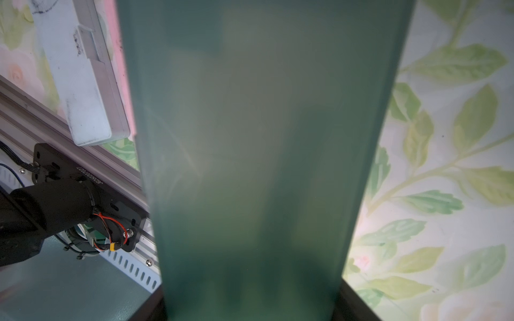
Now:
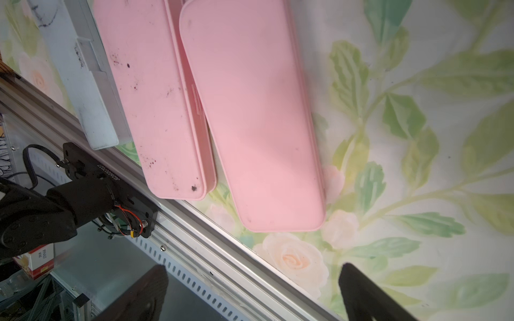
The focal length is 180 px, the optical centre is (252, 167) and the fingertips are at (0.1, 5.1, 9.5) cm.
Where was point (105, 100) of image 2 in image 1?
[101, 90]
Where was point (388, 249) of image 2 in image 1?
[396, 233]
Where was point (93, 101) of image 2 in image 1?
[87, 91]
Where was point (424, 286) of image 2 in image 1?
[432, 269]
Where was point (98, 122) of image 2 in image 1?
[88, 114]
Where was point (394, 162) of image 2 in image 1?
[396, 143]
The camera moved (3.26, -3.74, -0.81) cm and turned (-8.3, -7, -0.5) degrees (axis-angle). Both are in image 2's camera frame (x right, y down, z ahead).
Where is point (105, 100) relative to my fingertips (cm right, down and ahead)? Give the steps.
Match in image 1: (101, 90)
Lens distortion: small
With the camera's turn undone = (101, 90) rotated by (8.3, 7, 0.5) degrees = (127, 65)
Shift in y = 65 - 100 = -35 px
Pixels from centre = 65 - 167 = -102 px
Depth = (focal length * move down - pixels from centre * move ahead) / shift = (180 * (-3.74) - (-102) * (-0.81)) / (-35) = (-673.2 - 82.62) / (-35) = -755.82 / (-35) = 21.6 cm
Right of the camera ~ -17.7 cm
Down from the camera ~ -7.5 cm
From the fingertips = (right, down, depth) - fingertips = (-17.7, -7.5, 21.6) - (0.1, 5.1, 9.5) = (-17.8, -12.6, 12.1) cm
Would closing now pinch that exact spot? no
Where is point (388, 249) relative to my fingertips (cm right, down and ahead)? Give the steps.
Match in image 1: (396, 233)
Lens distortion: small
With the camera's turn undone = (396, 233) rotated by (8.3, 7, 0.5) degrees = (428, 212)
Shift in x = 428 - 388 = 40 px
Pixels from centre = 428 - 252 = 176 px
Depth = (focal length * move right - pixels from centre * move ahead) / shift = (180 * 3.26 - 176 * (-0.81)) / 40 = (586.8 - (-142.56)) / 40 = 729.36 / 40 = 18.2 cm
Right of the camera ~ 13.8 cm
Down from the camera ~ 7.7 cm
From the fingertips = (right, down, depth) - fingertips = (13.8, 7.7, 18.2) - (0.1, 5.1, 9.5) = (13.7, 2.6, 8.7) cm
Would closing now pinch that exact spot? no
